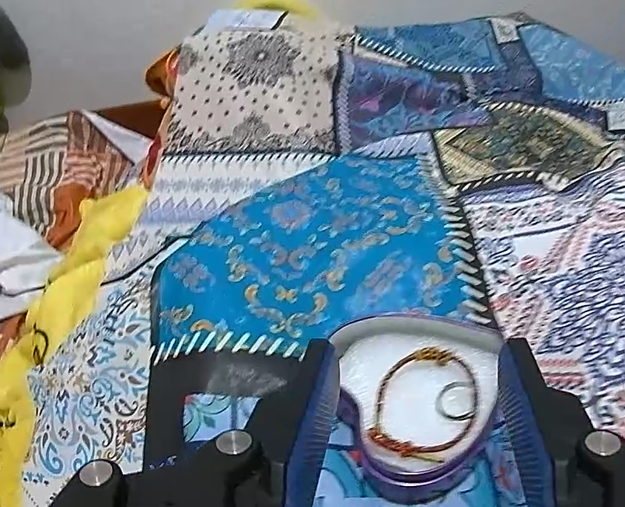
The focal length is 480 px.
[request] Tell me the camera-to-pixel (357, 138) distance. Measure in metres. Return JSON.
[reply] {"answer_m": 0.602}
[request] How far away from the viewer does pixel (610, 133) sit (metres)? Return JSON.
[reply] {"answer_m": 0.562}
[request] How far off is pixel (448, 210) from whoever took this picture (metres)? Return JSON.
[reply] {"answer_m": 0.359}
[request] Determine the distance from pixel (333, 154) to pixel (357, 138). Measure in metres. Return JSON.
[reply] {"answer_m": 0.053}
